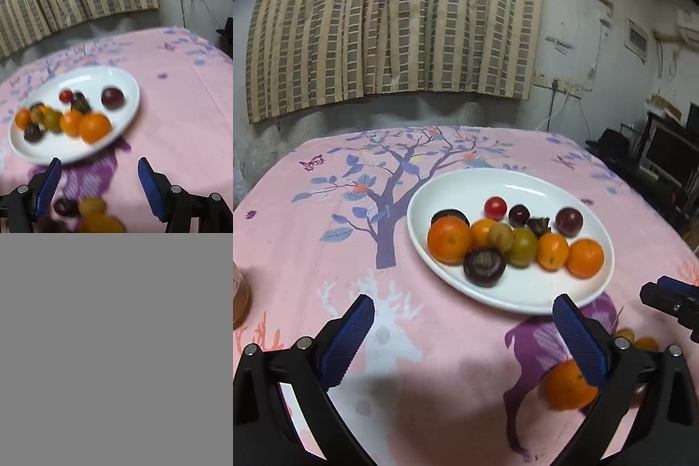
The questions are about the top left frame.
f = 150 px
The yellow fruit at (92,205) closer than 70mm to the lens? no
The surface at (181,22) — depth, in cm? It's about 86.9cm away.
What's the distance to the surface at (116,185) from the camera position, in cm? Close to 16.0cm.
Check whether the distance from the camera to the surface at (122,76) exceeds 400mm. no
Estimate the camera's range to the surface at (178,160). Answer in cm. Its depth is about 16.5cm.
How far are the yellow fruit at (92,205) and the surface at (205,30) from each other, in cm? Around 129.9cm, point to point.
